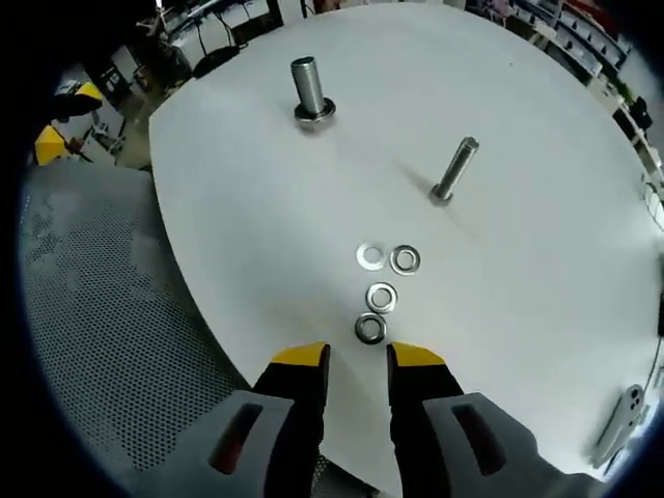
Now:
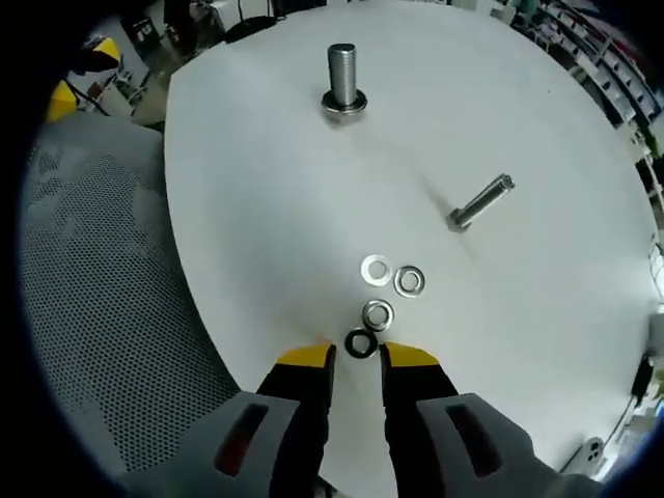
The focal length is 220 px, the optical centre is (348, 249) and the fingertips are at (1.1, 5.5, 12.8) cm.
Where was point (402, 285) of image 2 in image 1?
[399, 265]
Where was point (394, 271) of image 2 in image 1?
[388, 253]
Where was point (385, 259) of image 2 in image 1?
[377, 244]
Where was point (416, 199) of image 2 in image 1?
[396, 184]
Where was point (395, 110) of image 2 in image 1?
[363, 109]
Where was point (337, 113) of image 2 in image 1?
[310, 122]
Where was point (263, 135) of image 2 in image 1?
[244, 154]
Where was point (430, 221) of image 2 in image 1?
[412, 201]
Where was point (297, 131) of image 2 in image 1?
[275, 145]
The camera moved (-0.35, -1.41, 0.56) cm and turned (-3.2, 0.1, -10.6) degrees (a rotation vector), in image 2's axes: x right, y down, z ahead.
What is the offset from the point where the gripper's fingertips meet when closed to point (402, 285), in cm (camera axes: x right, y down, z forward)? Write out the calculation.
Match in image 1: (399, 265)
Lens distortion: small
With the camera's turn undone = (399, 265) rotated by (3.2, -0.1, 10.6) degrees = (396, 262)
Parallax in y = 262 - 285 = -23 px
Pixels from centre = 262 - 249 = 13 px
Depth = (focal length * move down - pixels from centre * move ahead) / parallax = (220 * (-1.41) - 13 * 0.56) / (-23) = (-310.2 - 7.28) / (-23) = -317.48 / (-23) = 13.8 cm
Right of the camera ~ 3.5 cm
Down from the camera ~ 2.4 cm
Offset = (right, down, depth) - fingertips = (3.5, 2.4, 13.8) - (1.1, 5.5, 12.8) = (2.4, -3.1, 1.0) cm
Between the fingers? no
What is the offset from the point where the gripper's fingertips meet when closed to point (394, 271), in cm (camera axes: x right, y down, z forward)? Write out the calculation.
Match in image 1: (388, 253)
Lens distortion: small
With the camera's turn undone = (388, 253) rotated by (3.2, -0.1, 10.6) degrees = (387, 248)
Parallax in y = 248 - 271 = -23 px
Pixels from centre = 248 - 249 = -1 px
Depth = (focal length * move down - pixels from centre * move ahead) / parallax = (220 * (-1.41) - (-1) * 0.56) / (-23) = (-310.2 - (-0.56)) / (-23) = -309.64 / (-23) = 13.5 cm
Right of the camera = (x - centre x) * depth / focal length = (394 - 348) * 13.5 / 220 = 2.8 cm
Down from the camera = (y - centre y) * depth / focal length = (271 - 249) * 13.5 / 220 = 1.4 cm
Offset = (right, down, depth) - fingertips = (2.8, 1.4, 13.5) - (1.1, 5.5, 12.8) = (1.7, -4.1, 0.7) cm
Between the fingers? no
